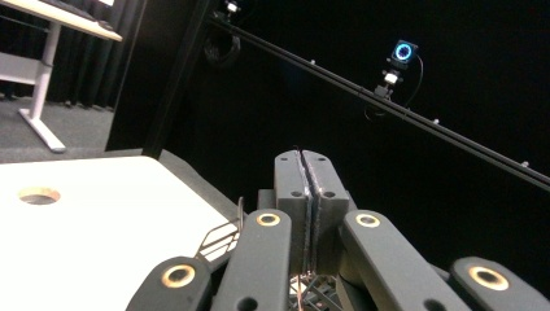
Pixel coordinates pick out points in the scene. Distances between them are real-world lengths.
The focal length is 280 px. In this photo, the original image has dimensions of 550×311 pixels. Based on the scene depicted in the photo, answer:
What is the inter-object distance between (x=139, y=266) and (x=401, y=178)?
1.08 meters

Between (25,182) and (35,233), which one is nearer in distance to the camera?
(35,233)

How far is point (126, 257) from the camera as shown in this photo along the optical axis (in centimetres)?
37.3

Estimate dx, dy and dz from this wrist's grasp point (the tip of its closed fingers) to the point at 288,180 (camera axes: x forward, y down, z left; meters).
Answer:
(-0.023, 0.001, 0.005)

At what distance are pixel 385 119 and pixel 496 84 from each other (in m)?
0.39

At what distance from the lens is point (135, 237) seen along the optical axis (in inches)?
16.15

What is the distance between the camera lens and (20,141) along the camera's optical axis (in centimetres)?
154.9

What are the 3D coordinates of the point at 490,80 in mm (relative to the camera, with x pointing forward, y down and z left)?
(1023, -275, -792)

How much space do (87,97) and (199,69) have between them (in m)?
1.20

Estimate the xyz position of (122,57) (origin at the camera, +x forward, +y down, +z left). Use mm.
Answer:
(2251, -791, 1227)

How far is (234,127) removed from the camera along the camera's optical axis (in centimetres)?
156.2

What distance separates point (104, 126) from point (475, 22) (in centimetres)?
237.5

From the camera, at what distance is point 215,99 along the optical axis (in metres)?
1.60

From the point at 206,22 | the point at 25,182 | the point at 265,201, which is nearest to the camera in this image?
the point at 265,201

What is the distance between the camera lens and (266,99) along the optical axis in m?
1.46

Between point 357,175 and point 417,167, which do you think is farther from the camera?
point 357,175

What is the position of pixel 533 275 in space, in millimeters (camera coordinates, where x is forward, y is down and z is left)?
(993, 424, -917)

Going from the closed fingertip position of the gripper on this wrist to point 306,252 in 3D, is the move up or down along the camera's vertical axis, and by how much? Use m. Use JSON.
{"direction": "down", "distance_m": 0.022}

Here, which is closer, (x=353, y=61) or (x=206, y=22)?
(x=353, y=61)

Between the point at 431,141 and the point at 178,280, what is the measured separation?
123.9 centimetres

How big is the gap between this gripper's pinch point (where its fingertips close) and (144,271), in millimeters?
343

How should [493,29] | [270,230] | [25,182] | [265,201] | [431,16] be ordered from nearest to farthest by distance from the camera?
1. [270,230]
2. [265,201]
3. [25,182]
4. [493,29]
5. [431,16]

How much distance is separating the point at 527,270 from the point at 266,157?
1.13 meters

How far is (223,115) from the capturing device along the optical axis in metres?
1.59

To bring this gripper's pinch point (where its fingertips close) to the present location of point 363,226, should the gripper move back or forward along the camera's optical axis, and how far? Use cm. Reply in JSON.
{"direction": "back", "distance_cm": 4.4}

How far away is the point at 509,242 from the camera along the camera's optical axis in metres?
1.02

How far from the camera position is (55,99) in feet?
6.78
